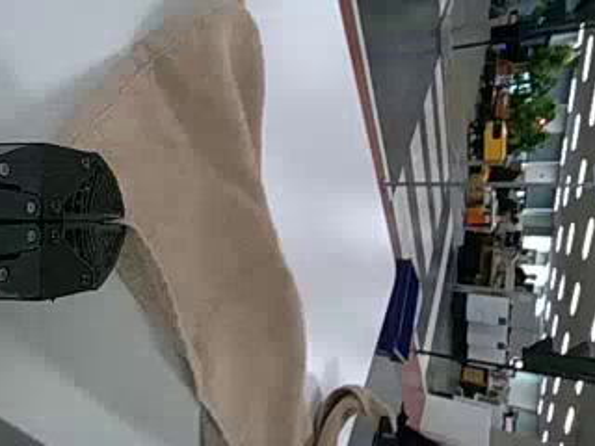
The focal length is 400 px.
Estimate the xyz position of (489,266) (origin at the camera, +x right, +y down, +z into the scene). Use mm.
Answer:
(4080, 936, 8984)

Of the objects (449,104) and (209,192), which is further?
(449,104)

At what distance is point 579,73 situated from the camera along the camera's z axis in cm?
936.2

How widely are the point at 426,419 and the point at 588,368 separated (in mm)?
2113

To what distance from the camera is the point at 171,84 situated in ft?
0.933

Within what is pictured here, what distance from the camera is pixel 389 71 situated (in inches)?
150.58

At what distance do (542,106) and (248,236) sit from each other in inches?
429.22

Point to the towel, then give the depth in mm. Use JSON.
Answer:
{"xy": [211, 186], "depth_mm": 327}

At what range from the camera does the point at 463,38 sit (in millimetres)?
7596

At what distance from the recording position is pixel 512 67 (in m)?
9.615

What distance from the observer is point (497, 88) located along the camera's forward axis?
963.2cm

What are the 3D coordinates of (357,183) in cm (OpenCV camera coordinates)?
(9.9, -6.7, 68.7)

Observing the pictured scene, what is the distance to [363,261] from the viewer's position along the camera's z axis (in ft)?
2.404

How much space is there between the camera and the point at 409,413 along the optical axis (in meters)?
5.479

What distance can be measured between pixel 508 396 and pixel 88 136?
31.619 feet

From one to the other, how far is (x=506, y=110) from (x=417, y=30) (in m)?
5.829

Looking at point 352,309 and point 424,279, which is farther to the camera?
point 424,279
